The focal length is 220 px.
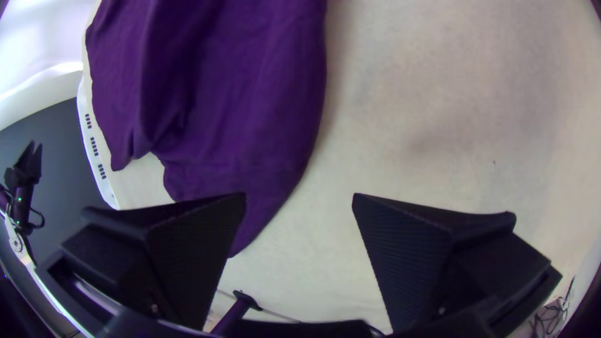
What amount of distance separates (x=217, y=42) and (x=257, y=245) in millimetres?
215

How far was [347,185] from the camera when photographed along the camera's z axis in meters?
0.154

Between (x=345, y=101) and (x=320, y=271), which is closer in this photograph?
(x=345, y=101)

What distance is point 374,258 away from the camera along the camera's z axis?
0.086m

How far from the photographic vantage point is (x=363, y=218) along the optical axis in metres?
0.098

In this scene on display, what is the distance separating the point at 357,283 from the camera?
0.615ft

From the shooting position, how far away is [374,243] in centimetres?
8.6

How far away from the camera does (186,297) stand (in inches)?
2.20

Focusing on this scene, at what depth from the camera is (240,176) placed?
181 mm

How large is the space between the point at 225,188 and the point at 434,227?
0.188 m

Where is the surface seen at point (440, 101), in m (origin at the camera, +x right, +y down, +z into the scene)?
(0.084, -0.026, 0.109)

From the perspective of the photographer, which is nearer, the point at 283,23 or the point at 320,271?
the point at 283,23

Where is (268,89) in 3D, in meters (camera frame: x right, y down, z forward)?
(-0.021, -0.035, 0.136)

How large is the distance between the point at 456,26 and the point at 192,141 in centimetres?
24.1

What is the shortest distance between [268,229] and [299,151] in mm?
106

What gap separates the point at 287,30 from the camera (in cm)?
11.8

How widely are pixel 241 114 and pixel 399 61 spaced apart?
12.1cm

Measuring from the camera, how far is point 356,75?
126 mm

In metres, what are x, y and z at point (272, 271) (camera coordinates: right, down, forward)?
(-0.037, 0.164, 0.238)

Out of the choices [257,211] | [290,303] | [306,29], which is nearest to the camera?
[306,29]

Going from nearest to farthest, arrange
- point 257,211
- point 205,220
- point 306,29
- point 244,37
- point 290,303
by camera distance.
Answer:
point 205,220, point 306,29, point 244,37, point 257,211, point 290,303

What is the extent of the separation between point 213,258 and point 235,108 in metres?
0.121
